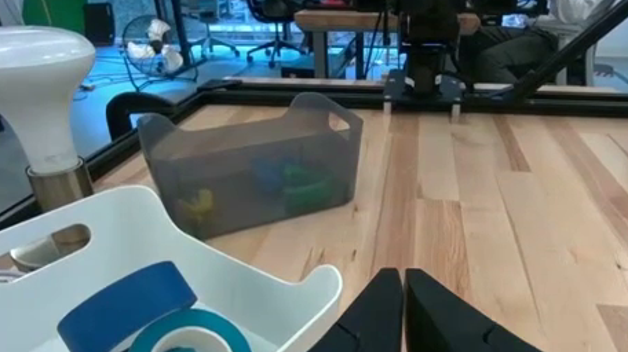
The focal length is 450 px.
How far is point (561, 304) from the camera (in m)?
0.322
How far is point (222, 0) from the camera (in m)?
4.504
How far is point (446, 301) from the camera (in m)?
0.085
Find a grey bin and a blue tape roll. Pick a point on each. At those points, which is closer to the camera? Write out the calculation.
Grey bin: pixel (244, 175), depth ≈ 37.8 cm
Blue tape roll: pixel (153, 293), depth ≈ 22.5 cm
Comparison: 22.5 < 37.8
Answer: blue tape roll
